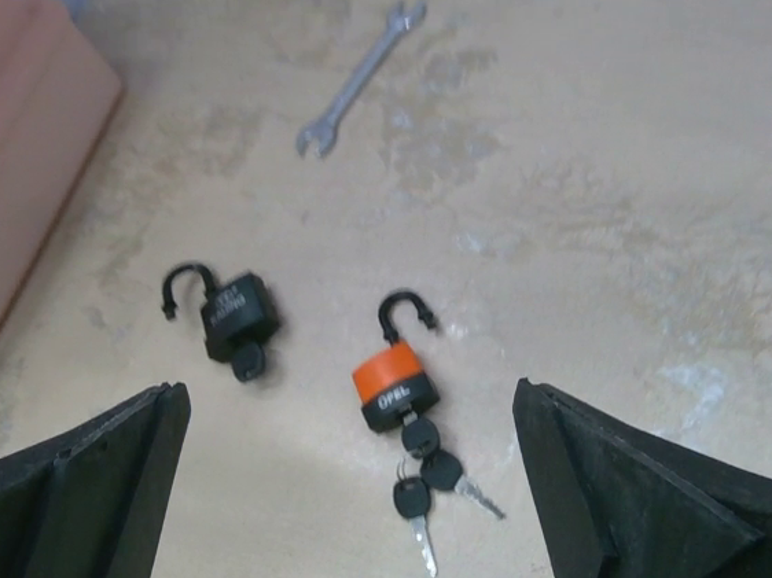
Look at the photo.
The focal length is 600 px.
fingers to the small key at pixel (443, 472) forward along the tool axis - 0.07 m
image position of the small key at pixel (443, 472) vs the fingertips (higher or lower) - lower
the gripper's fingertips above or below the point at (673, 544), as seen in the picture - above
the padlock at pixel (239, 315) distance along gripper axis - 0.19 m
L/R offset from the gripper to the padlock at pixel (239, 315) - left 0.08 m
